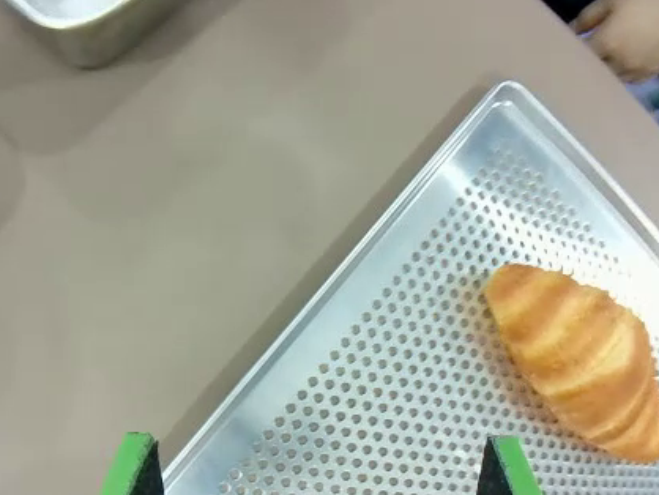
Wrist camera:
> Measured from the camera, is pixel (x=621, y=133) farther than the perforated metal tray @ (x=371, y=380)?
A) Yes
B) No
A
> Figure out whether pixel (x=577, y=78) or pixel (x=325, y=164) is nearer the camera.
A) pixel (x=577, y=78)
B) pixel (x=325, y=164)
B
> What is the depth separation between pixel (x=390, y=308) and pixel (x=642, y=123), the farther of the two?
A) 21.1 centimeters
B) 11.8 centimeters
C) 3.7 centimeters
D) 6.6 centimeters
D
> What's the depth of pixel (x=514, y=251) in this frame?
A) 144.3 centimeters
B) 30.0 centimeters
C) 65.8 centimeters
B
> Give the depth of pixel (x=158, y=171) relative to the camera.
A) 41.6 centimeters
B) 26.8 centimeters
B
> How far is the perforated metal tray @ (x=371, y=380) from pixel (x=325, y=164)?
A) 11.0 centimeters
B) 3.1 centimeters
C) 20.6 centimeters
D) 5.8 centimeters
A
